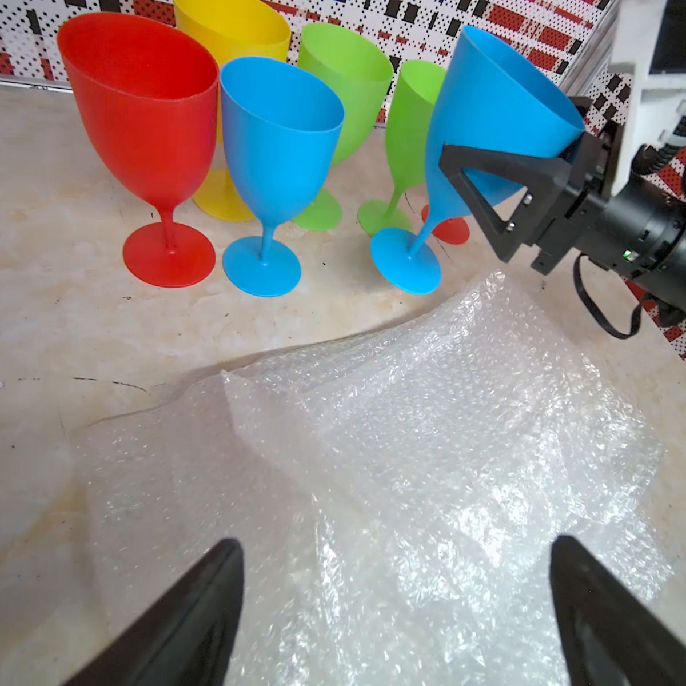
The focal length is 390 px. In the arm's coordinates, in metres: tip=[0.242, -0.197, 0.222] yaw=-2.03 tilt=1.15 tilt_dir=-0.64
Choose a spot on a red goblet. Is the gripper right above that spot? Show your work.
Red goblet: pixel (143, 72)
Spot straight below the gripper: (276, 615)
Offset right in the picture ~ -0.159 m
Offset up in the picture ~ 0.281 m
Picture right, in the arm's axes = (cos(yaw), sin(yaw)) = (cos(-2.03), sin(-2.03)) = (-0.443, -0.896)
Picture up, in the arm's axes = (-sin(yaw), cos(yaw)) = (0.896, -0.443)
Move = offset right * picture right + offset up * picture up = -0.159 * (-0.443, -0.896) + 0.281 * (0.896, -0.443) = (0.322, 0.018) m
Target = tip + move = (0.242, -0.197) + (0.322, 0.018) = (0.564, -0.179) m
Distance to move = sqrt(0.322**2 + 0.018**2) = 0.323 m
Lined up (within 0.02 m)? 0.323 >= 0.02, so no
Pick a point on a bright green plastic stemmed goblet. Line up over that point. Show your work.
Bright green plastic stemmed goblet: pixel (409, 101)
Spot straight below the gripper: (276, 615)
Offset right in the picture ~ 0.035 m
Offset up in the picture ~ 0.364 m
Picture right, in the arm's axes = (cos(yaw), sin(yaw)) = (cos(-2.03), sin(-2.03)) = (-0.443, -0.896)
Picture up, in the arm's axes = (-sin(yaw), cos(yaw)) = (0.896, -0.443)
Move = offset right * picture right + offset up * picture up = 0.035 * (-0.443, -0.896) + 0.364 * (0.896, -0.443) = (0.311, -0.193) m
Target = tip + move = (0.242, -0.197) + (0.311, -0.193) = (0.553, -0.390) m
Distance to move = sqrt(0.311**2 + (-0.193)**2) = 0.366 m
Lined up before moving (within 0.02 m)? 0.366 >= 0.02, so no
